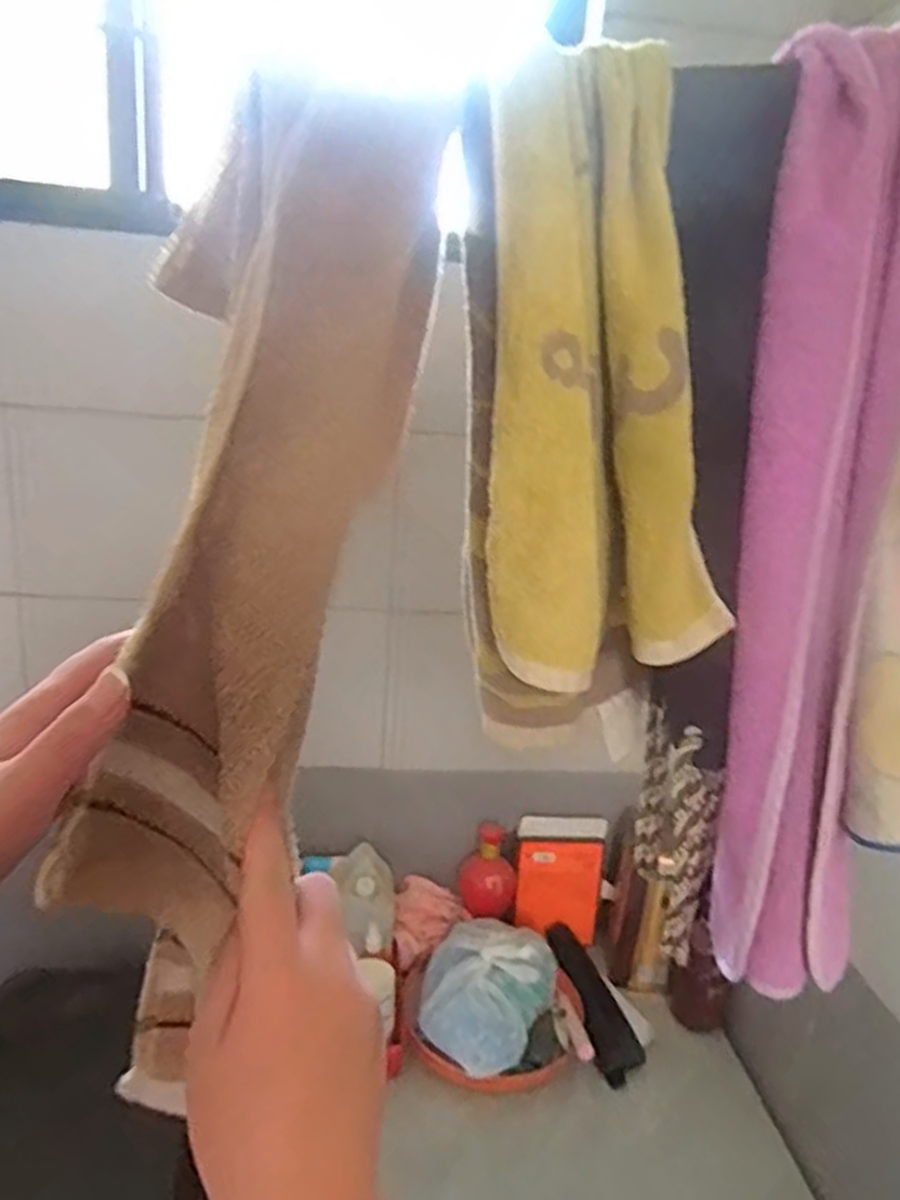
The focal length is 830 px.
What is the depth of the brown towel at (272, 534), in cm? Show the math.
Edges: (338, 85), (133, 1102)
Actual size: about 44.2 cm
Size in pixels = sqrt((338 - 133)^2 + (1102 - 85)^2) = 1037 px
Depth = focal length * actual size / size in pixels = 830 * 44.2 / 1037 = 35.4 cm
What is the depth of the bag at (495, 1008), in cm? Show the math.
Edges: (531, 929), (457, 1067)
Actual size: about 24.7 cm
Size in pixels = sqrt((531 - 457)^2 + (1067 - 929)^2) = 157 px
Depth = focal length * actual size / size in pixels = 830 * 24.7 / 157 = 130.6 cm
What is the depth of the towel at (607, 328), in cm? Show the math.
Edges: (525, 57), (591, 685)
Actual size: about 30.9 cm
Size in pixels = sqrt((591 - 525)^2 + (685 - 57)^2) = 631 px
Depth = focal length * actual size / size in pixels = 830 * 30.9 / 631 = 40.6 cm
